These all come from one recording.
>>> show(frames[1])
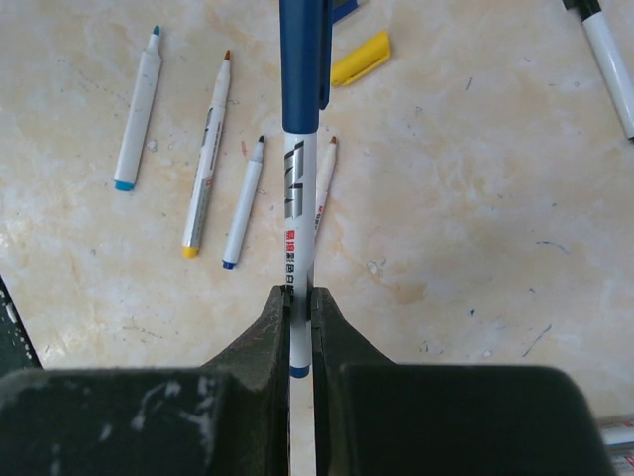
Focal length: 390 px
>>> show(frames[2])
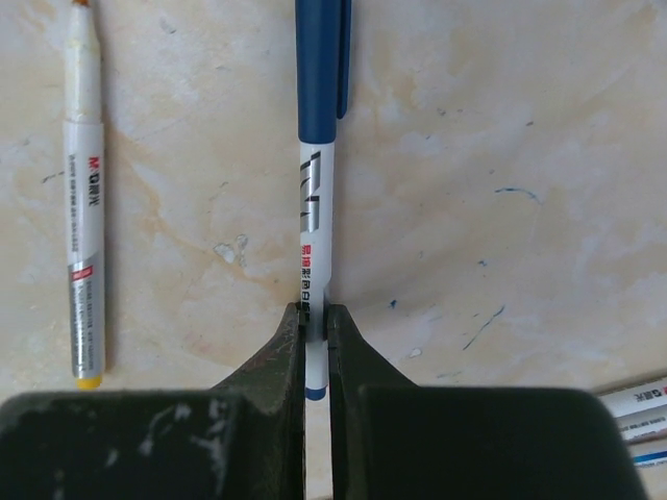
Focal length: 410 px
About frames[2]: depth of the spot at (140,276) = 143 mm
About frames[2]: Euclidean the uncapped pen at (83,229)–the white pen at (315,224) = 72 mm
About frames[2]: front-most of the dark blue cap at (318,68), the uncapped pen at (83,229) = the dark blue cap
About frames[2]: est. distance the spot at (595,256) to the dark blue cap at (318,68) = 121 mm
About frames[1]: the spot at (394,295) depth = 238 mm
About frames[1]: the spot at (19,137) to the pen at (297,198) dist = 283 mm
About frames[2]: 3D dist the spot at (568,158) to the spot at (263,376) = 119 mm
